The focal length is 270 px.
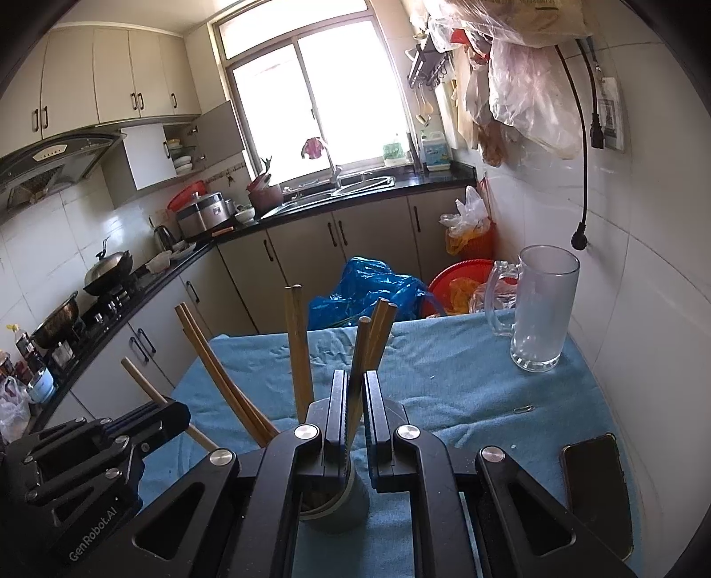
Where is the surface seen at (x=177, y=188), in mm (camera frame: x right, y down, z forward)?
(-1342, -924, 1668)

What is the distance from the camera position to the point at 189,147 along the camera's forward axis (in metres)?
1.554

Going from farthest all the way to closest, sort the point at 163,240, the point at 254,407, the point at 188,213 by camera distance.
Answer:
1. the point at 163,240
2. the point at 188,213
3. the point at 254,407

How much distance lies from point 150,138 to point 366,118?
1413 millimetres

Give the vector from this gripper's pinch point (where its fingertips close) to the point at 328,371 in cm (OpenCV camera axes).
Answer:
(-3.4, 6.2, 28.1)

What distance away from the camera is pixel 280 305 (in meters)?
1.629

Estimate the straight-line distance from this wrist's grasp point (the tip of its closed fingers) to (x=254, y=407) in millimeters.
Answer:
105

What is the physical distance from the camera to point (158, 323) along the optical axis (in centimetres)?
99.2

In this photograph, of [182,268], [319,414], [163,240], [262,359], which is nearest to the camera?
[319,414]

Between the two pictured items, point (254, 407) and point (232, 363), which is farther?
point (232, 363)

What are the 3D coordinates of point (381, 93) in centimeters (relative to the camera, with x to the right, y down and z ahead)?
(20.4, -140.2, 137.2)

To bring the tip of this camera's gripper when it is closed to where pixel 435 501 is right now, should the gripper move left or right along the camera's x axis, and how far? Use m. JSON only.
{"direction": "right", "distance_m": 0.019}

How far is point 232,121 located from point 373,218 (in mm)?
1337

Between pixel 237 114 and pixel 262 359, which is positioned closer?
pixel 262 359

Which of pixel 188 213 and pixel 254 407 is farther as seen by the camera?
pixel 188 213

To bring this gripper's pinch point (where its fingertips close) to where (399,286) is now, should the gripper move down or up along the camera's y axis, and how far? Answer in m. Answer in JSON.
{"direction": "up", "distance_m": 0.088}

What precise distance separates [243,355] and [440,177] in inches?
47.43

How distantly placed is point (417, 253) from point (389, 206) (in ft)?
0.901

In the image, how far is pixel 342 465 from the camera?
6.8cm

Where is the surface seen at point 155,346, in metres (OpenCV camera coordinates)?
(-0.843, 0.169, 0.955)

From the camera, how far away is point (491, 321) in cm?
33.6

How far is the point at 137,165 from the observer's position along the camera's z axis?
1.043 m

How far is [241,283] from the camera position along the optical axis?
157.6 centimetres

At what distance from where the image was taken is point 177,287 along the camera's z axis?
1.127m

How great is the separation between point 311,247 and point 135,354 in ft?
3.259

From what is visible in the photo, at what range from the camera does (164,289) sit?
104.2cm

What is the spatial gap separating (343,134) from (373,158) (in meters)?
0.264
